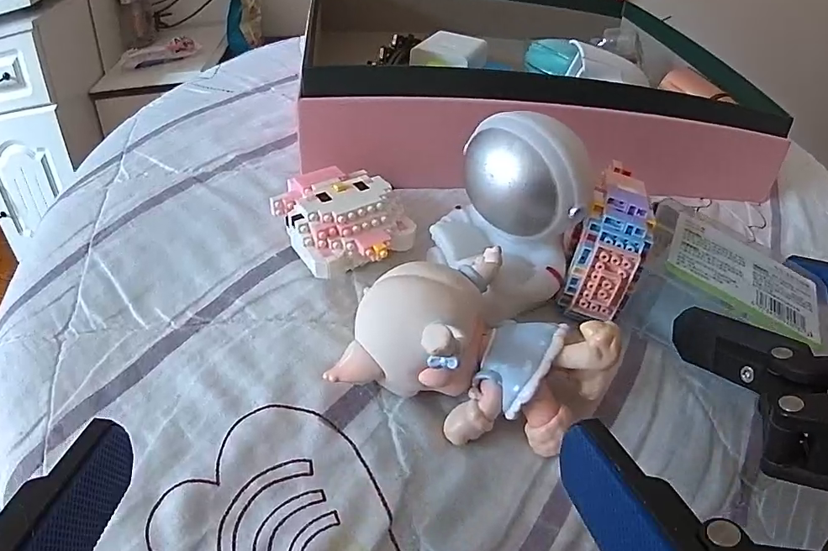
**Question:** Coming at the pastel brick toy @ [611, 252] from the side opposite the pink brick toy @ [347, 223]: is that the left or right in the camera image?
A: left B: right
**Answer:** B

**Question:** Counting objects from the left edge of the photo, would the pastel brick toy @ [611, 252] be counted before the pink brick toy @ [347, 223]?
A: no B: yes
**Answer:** A

